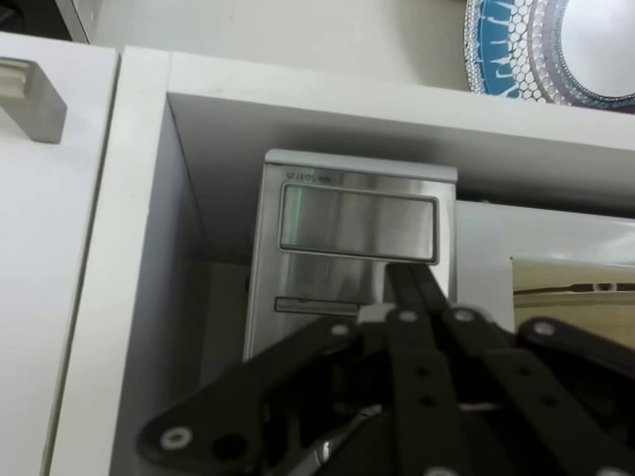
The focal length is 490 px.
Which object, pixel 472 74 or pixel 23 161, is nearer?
pixel 23 161

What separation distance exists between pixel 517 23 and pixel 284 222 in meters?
0.51

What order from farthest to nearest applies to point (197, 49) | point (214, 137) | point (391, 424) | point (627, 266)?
1. point (197, 49)
2. point (627, 266)
3. point (214, 137)
4. point (391, 424)

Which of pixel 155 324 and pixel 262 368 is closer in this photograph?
pixel 262 368

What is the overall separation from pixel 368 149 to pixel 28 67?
0.466ft

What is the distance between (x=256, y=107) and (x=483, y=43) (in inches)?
18.53

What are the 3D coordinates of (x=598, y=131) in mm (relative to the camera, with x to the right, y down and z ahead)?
(128, -49, 222)

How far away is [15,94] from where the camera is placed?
15.6 centimetres

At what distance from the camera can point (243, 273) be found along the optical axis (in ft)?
1.81

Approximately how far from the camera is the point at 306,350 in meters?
0.11

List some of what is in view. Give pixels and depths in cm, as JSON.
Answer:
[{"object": "control panel", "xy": [312, 275], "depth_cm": 20.0}, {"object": "cupboard handle", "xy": [20, 85], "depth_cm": 15.6}, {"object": "large rectangular button", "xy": [358, 221], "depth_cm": 20.7}]

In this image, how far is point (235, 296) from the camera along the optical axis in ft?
1.79

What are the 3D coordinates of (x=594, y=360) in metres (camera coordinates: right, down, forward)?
(0.062, 0.027, 0.108)

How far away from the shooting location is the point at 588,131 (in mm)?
221

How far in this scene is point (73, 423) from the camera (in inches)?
6.61

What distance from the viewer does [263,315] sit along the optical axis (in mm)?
195

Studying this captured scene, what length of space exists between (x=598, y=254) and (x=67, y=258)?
0.26 meters

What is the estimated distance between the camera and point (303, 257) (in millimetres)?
201
